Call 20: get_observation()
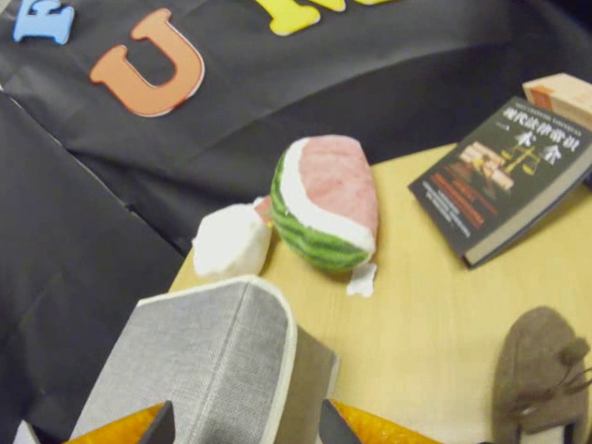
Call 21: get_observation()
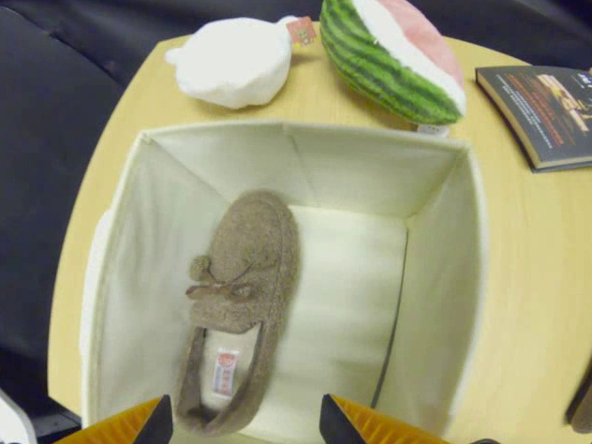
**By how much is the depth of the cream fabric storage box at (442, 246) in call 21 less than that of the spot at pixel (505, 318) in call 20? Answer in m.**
0.07

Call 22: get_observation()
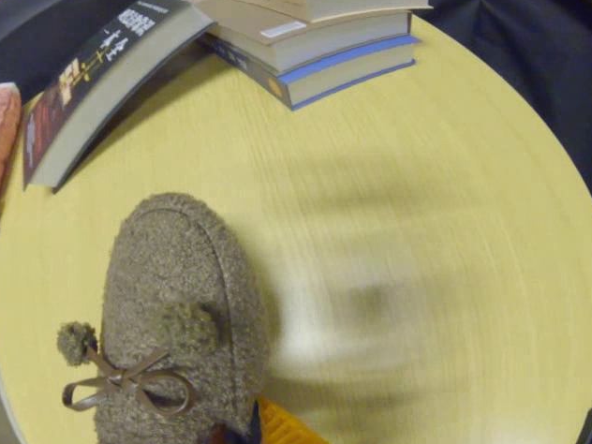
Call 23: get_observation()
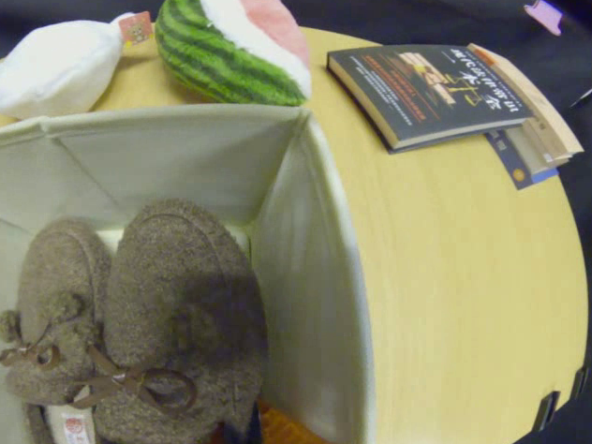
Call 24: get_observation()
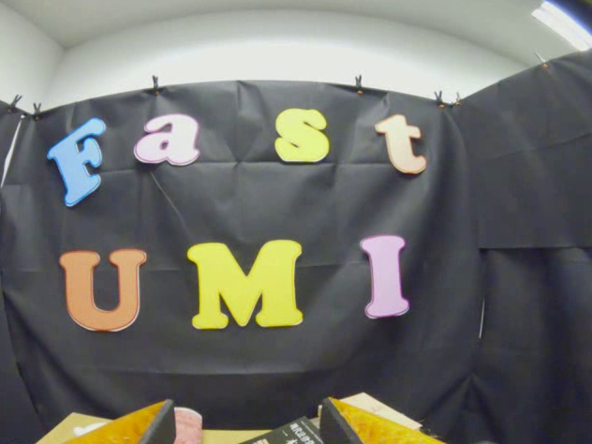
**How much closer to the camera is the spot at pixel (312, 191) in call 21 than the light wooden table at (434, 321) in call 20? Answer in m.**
0.04

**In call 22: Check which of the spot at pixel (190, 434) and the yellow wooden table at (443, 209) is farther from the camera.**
yellow wooden table at (443, 209)

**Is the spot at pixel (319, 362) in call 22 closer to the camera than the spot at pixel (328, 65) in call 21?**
Yes

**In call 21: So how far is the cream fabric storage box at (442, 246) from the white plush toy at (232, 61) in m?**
0.29

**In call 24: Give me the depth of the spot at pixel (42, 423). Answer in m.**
0.60

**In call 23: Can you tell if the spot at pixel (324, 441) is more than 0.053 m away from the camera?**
Yes

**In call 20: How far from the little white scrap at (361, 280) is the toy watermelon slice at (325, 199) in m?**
0.13

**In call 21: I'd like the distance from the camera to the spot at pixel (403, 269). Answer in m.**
0.26

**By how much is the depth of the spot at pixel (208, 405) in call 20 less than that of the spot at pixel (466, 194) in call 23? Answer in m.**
0.21

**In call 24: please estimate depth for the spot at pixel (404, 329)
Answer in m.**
0.95

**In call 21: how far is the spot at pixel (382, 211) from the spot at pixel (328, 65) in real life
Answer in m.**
0.28

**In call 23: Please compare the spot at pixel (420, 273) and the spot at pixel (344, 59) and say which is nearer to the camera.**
spot at pixel (420, 273)

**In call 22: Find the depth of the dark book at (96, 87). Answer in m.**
0.20

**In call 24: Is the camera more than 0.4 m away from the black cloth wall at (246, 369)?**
Yes

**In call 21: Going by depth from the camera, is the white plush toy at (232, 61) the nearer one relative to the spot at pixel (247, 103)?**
Yes

